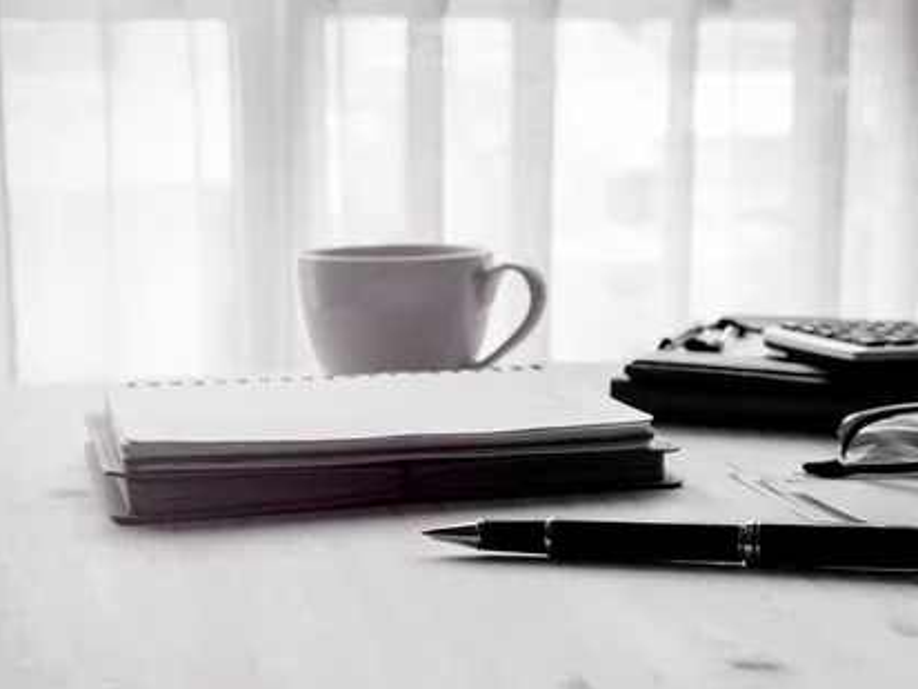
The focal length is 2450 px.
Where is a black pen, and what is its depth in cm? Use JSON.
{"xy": [712, 541], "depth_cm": 71.0}
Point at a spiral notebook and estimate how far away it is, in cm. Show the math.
Pixel: (358, 443)
Edges: (87, 447), (665, 443)
Span in the image = sqrt((665 - 87)^2 + (447 - 443)^2) = 578 px
Physical span ≈ 18.8 cm
Distance from the camera = focal length * physical span / span in the image = 2450 * 18.8 / 578 = 79.7 cm
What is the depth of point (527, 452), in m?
0.797
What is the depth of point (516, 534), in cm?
71.8
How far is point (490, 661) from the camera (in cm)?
63.3
